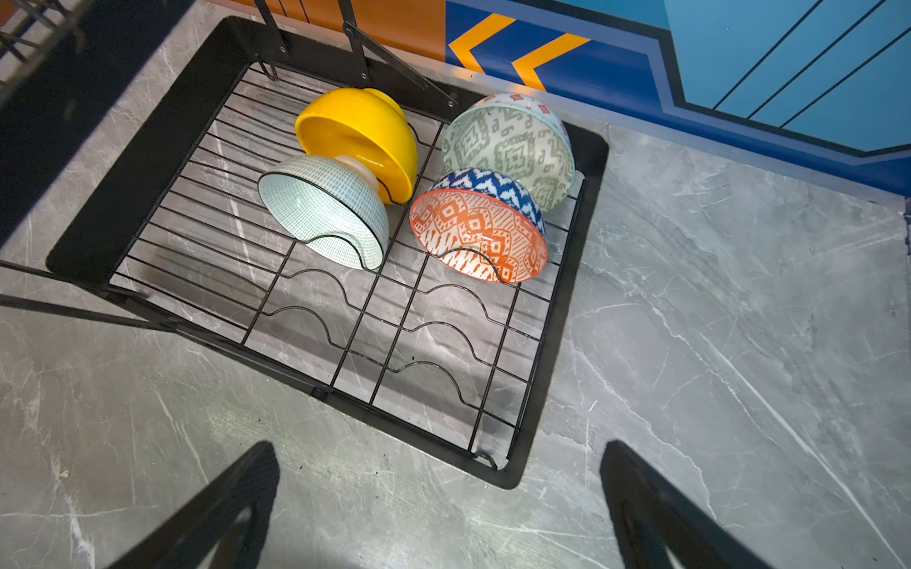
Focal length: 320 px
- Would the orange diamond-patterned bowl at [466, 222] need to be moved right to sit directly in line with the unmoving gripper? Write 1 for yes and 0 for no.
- 0
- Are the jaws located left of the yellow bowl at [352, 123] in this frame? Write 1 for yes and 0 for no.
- 0
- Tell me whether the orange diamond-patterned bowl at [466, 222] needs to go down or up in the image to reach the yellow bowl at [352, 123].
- Up.
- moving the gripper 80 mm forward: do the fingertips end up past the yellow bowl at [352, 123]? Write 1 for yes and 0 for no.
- 0
